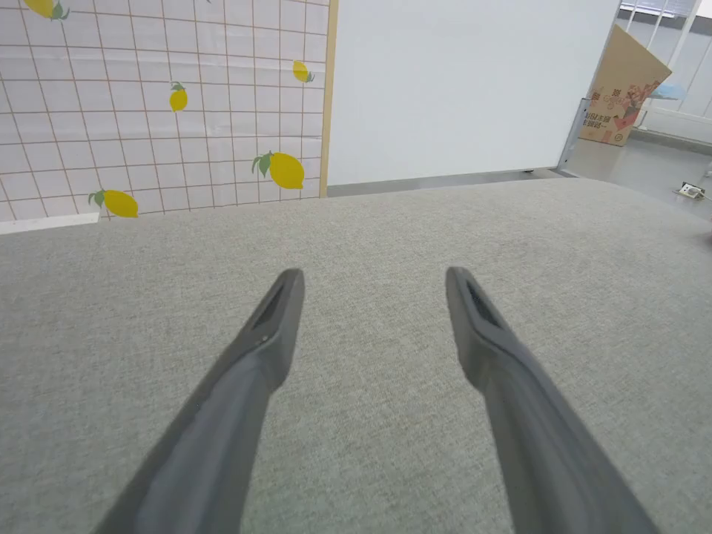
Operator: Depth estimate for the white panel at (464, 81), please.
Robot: 1.060 meters
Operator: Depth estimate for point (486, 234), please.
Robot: 0.296 meters
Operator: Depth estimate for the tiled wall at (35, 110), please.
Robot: 0.555 meters
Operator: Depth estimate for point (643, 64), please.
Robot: 2.176 meters
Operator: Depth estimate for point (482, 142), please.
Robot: 1.222 meters
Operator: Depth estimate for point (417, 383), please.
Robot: 0.162 meters
